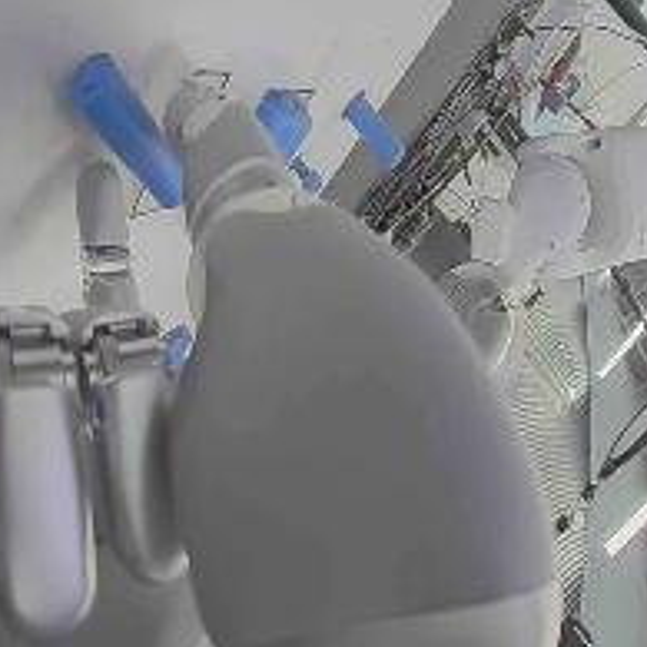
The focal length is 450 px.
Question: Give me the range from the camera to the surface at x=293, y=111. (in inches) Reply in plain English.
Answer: The surface at x=293, y=111 lies at roughly 6.7 in from the camera.

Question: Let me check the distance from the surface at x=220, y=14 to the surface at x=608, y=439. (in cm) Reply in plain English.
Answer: In the real scene, the surface at x=220, y=14 and the surface at x=608, y=439 are separated by 355.8 cm, point to point.

